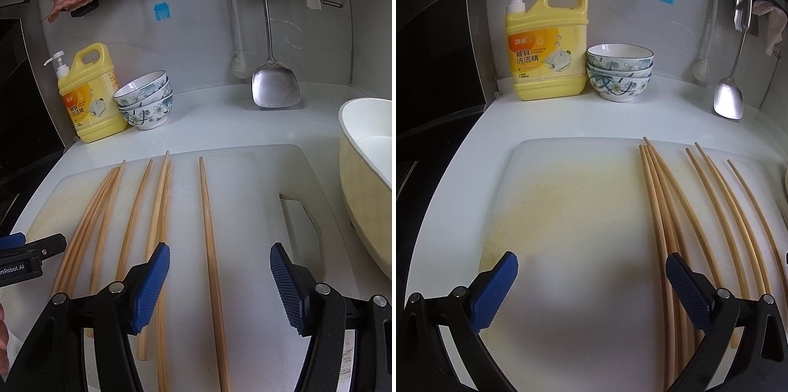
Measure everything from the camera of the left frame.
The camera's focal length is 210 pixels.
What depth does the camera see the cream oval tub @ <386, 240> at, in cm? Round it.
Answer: 9 cm
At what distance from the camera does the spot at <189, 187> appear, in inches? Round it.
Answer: 9 in
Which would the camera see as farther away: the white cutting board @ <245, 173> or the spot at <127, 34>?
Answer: the spot at <127, 34>
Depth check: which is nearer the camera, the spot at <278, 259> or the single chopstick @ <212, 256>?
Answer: the spot at <278, 259>
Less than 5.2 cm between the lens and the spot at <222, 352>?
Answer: nope
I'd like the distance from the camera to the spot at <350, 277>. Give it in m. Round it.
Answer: 0.11 m
